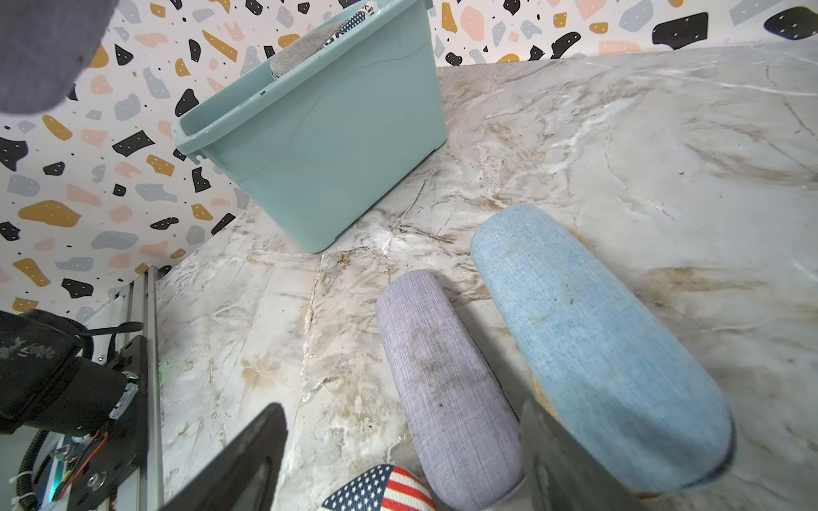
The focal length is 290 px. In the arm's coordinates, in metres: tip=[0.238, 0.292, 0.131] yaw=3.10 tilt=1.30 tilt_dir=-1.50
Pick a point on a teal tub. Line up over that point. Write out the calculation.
Teal tub: at (319, 137)
Spot straight below the gripper: (462, 476)
Offset right in the image ~ -0.092 m
Offset up in the image ~ 0.262 m
Image right, in the arm's axes = (cos(yaw), sin(yaw)) = (cos(3.10), sin(3.10)) = (-0.999, 0.042)
Image up, in the arm's axes = (-sin(yaw), cos(yaw)) = (-0.042, -0.999)
Move = offset right * image right + offset up * image up = -0.092 * (-0.999, 0.042) + 0.262 * (-0.042, -0.999) = (0.081, -0.266) m
New position = tip + move = (0.238, 0.292) + (0.081, -0.266) = (0.319, 0.026) m
Length of the move = sqrt(0.081**2 + (-0.266)**2) = 0.278 m
Lined up to begin with (within 0.02 m)? 0.278 >= 0.02, so no
